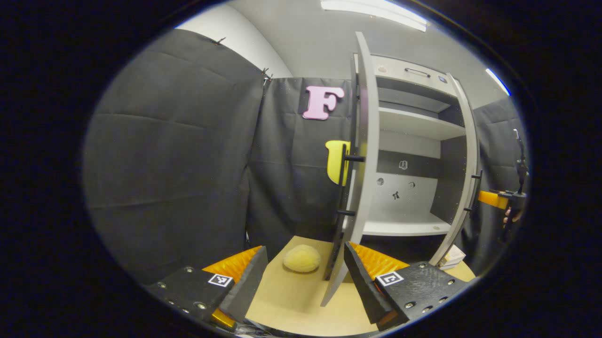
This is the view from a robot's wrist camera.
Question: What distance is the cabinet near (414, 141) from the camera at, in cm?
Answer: 59.5 cm

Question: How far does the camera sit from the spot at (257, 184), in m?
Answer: 1.080 m

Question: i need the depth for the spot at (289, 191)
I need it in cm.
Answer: 106.6 cm

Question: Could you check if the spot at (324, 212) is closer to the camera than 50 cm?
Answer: No

